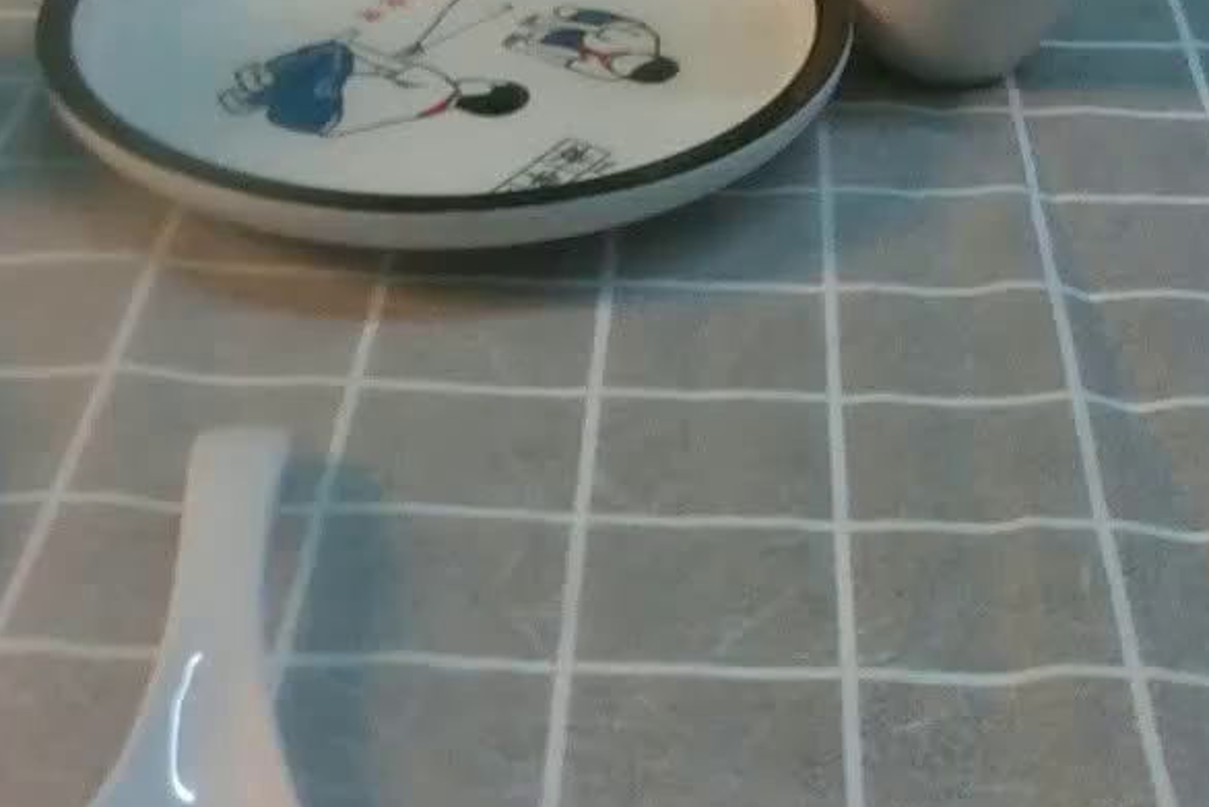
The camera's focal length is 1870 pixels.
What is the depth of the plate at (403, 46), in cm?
43.1
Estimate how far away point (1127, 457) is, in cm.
37.2
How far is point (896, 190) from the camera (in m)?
0.442
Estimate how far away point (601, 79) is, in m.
0.462
